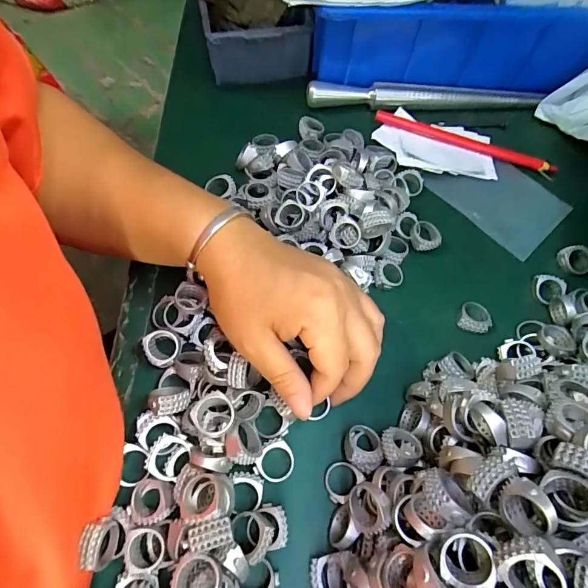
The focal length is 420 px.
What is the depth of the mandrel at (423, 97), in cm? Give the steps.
Opposite edges: (306, 94), (539, 102)
Physical span ≈ 21.4 cm
Apparent span = √((539 − 306)² + (102 − 94)²) = 233 px
Distance = focal length × physical span / apparent span = 420 × 21.4 / 233 = 38.6 cm
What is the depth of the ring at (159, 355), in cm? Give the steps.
Opposite edges: (140, 344), (182, 344)
Physical span ≈ 2.7 cm
Apparent span = 182 − 140 = 42 px
Distance = focal length × physical span / apparent span = 420 × 2.7 / 42 = 27.0 cm
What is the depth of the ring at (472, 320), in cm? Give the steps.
Opposite edges: (456, 322), (492, 322)
Physical span ≈ 2.6 cm
Apparent span = 492 − 456 = 36 px
Distance = focal length × physical span / apparent span = 420 × 2.6 / 36 = 30.3 cm
